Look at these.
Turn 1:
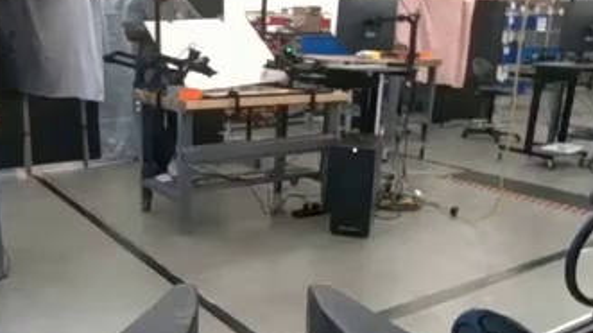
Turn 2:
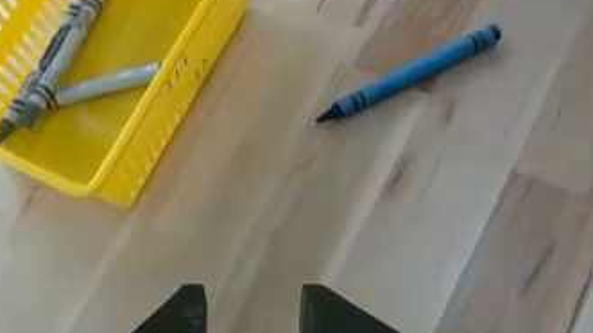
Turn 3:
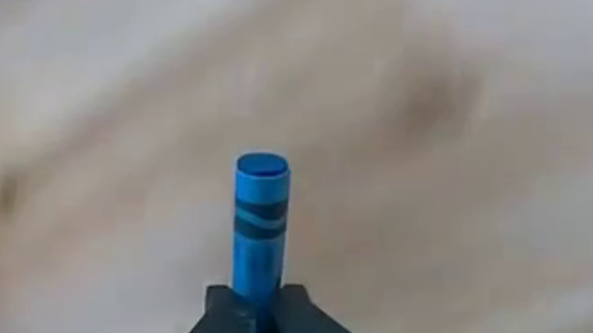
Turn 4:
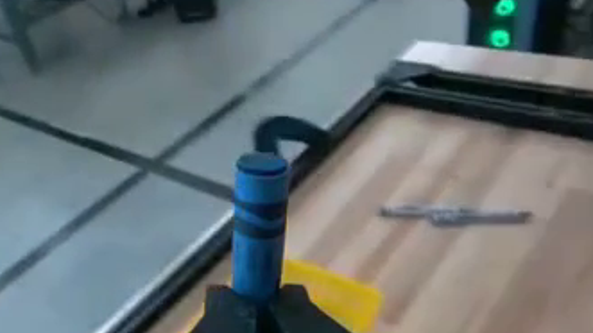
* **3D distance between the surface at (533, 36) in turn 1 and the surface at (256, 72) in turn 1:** 313 cm
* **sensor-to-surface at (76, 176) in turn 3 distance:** 14 cm
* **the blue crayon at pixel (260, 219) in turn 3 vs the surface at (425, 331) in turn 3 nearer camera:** the blue crayon at pixel (260, 219) in turn 3
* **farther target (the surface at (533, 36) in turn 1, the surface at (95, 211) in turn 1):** the surface at (533, 36) in turn 1
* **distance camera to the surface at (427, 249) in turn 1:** 364 cm
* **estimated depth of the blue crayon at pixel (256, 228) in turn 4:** 9 cm
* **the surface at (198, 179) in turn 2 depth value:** 27 cm
